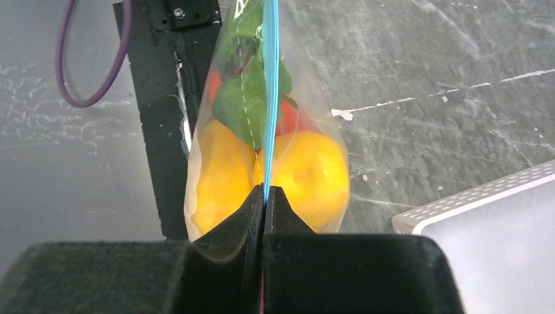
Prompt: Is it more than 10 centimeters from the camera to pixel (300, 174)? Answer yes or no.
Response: Yes

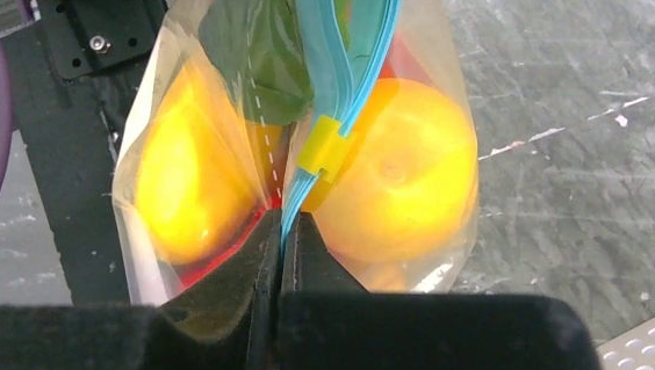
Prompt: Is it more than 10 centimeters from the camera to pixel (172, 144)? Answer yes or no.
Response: Yes

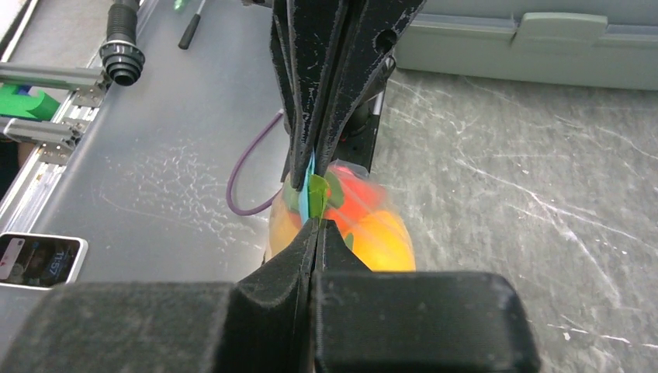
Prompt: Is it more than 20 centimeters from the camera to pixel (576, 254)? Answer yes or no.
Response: Yes

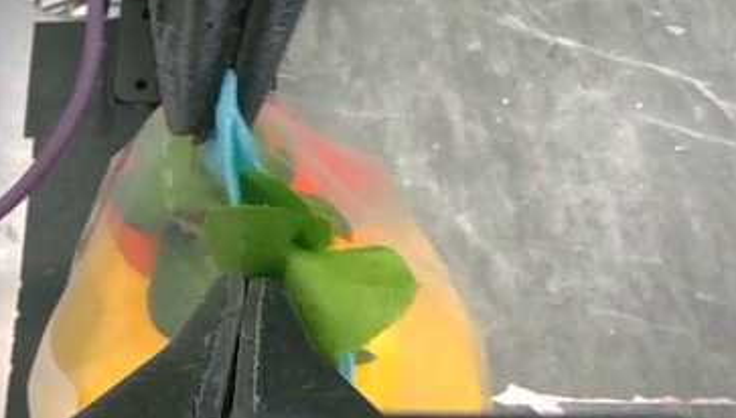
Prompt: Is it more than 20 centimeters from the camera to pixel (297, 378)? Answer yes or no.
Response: No

